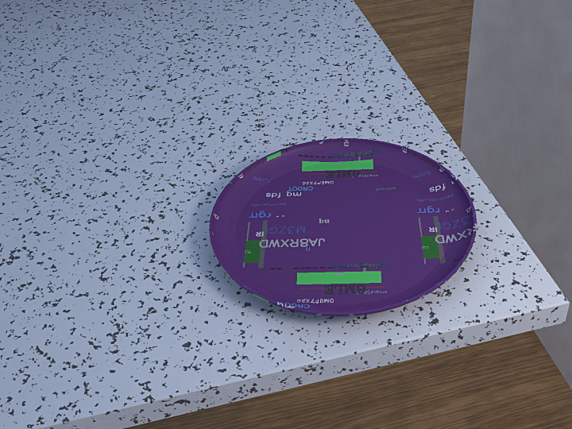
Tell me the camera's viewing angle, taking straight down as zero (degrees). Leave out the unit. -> 49
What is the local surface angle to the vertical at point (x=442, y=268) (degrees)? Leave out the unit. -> 67
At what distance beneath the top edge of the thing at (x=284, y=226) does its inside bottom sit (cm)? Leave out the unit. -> 1.4
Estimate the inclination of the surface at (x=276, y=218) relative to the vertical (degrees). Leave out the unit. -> 90
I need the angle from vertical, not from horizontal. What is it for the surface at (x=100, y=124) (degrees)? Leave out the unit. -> 90
